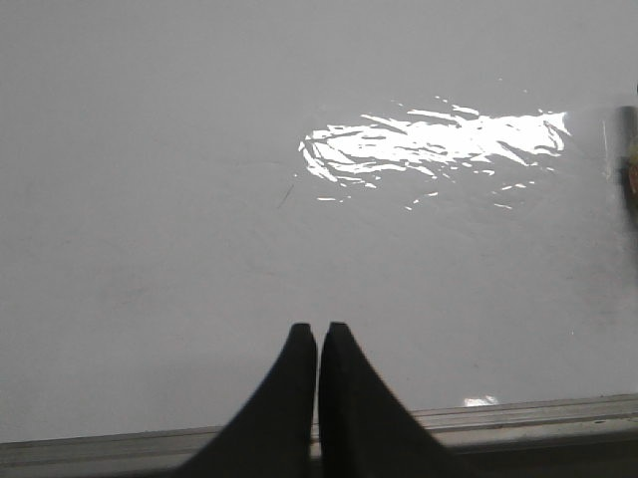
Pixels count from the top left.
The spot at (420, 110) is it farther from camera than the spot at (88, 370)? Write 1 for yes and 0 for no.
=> 1
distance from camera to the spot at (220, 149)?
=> approximately 30.6 cm
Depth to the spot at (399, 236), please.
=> approximately 28.8 cm
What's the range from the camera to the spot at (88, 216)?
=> approximately 28.8 cm
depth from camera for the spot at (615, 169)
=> approximately 30.5 cm
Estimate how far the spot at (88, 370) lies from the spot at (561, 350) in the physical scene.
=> approximately 25.1 cm
